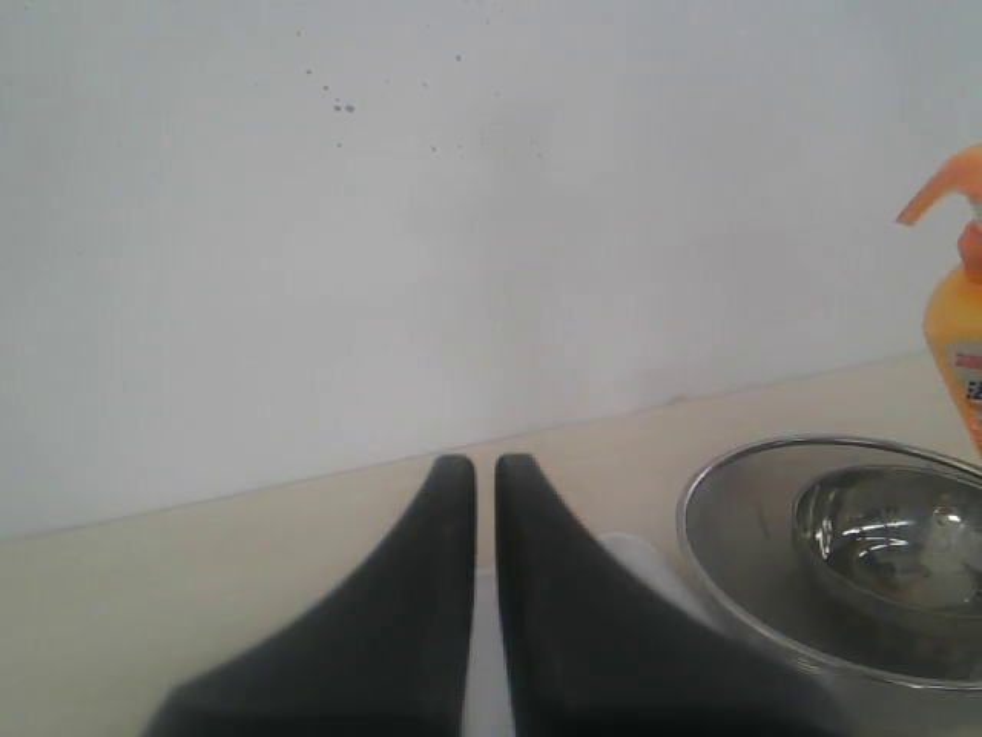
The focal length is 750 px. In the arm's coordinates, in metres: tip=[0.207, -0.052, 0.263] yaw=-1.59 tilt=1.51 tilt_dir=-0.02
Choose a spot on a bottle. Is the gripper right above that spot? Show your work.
Bottle: pixel (953, 315)
Spot straight below the gripper: below the picture
Gap right in the picture ≈ 0.249 m
Gap up in the picture ≈ 0.290 m
Picture right, in the arm's axes = (cos(yaw), sin(yaw)) = (cos(-1.59), sin(-1.59)) = (-0.019, -1.000)
Picture up, in the arm's axes = (-sin(yaw), cos(yaw)) = (1.000, -0.019)
Move = gap right · picture right + gap up · picture up = 0.249 · (-0.019, -1.000) + 0.290 · (1.000, -0.019) = (0.285, -0.255) m
New position = tip + move = (0.207, -0.052) + (0.285, -0.255) = (0.492, -0.307) m
Length of the move = √(0.285² + (-0.255)²) = 0.382 m
Lined up (within 0.02 m)? 0.382 ≥ 0.02, so no
